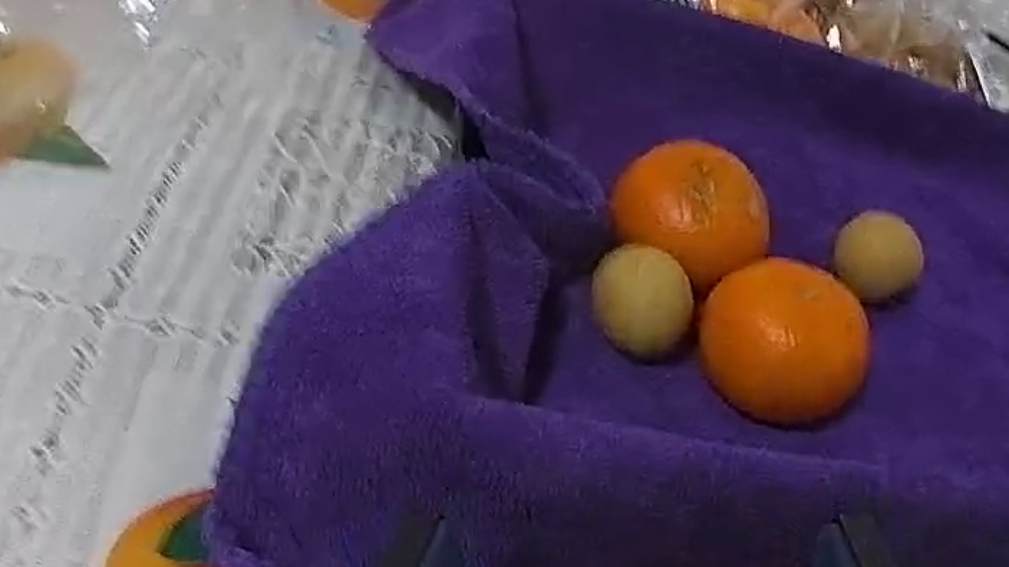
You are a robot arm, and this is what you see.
Query: Give your best guess for how wide the small yellow fruit seen at (640,293) is.
Result: 0.023 m
Query: For the purple cloth and the small yellow fruit seen at (640,293), which is farther from the camera?
Result: the small yellow fruit
